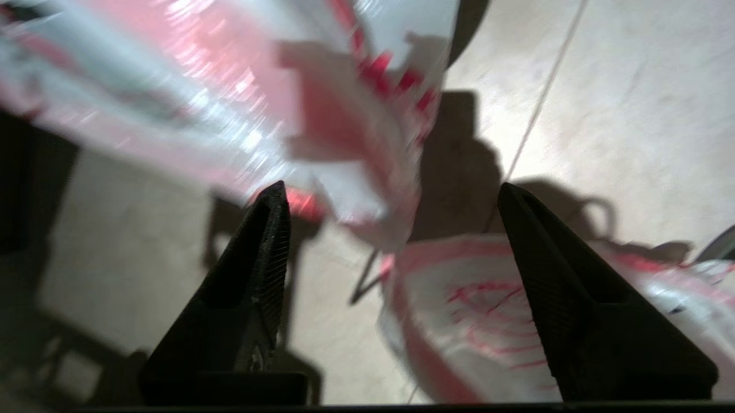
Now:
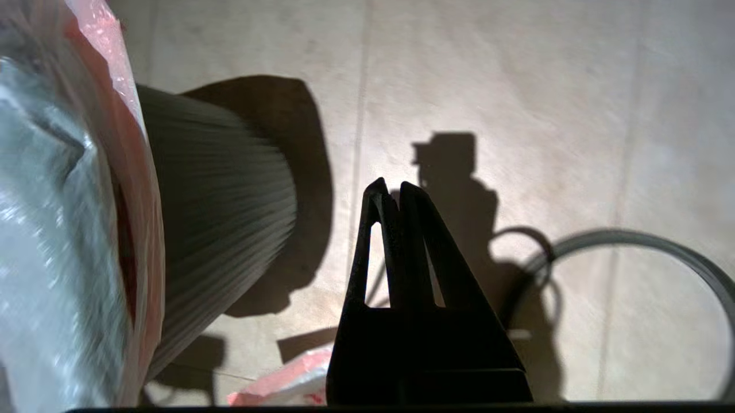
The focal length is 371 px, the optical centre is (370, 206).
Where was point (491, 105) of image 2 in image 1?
out of view
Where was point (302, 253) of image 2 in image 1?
[458, 127]
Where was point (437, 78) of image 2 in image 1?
out of view
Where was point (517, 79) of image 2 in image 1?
out of view
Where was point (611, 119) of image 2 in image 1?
out of view
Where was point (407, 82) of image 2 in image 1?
out of view
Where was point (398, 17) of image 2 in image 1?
out of view
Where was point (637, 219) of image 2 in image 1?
out of view
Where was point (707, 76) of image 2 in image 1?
out of view
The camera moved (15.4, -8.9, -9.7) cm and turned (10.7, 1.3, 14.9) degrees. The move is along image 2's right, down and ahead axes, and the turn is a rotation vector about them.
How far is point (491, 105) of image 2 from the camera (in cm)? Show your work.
Match in image 1: out of view, so can't triangulate
Estimated depth ≈ 42.5 cm
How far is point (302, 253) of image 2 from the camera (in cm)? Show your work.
Match in image 1: (458, 127)
Lens distortion: small
Corrected for the turn = (458, 127) rotated by (-10.7, -1.3, -14.9) degrees = (433, 179)
Parallax in x = 433 − 302 = 131 px
Pixels from centre = 433 − 370 = 63 px
Depth = (focal length × move right − pixels from centre × move ahead) / parallax = (371 × 15.4 − 63 × (-9.7)) / 131 = (5713.4 − (-611.1)) / 131 = 6324.5 / 131 = 48.3 cm
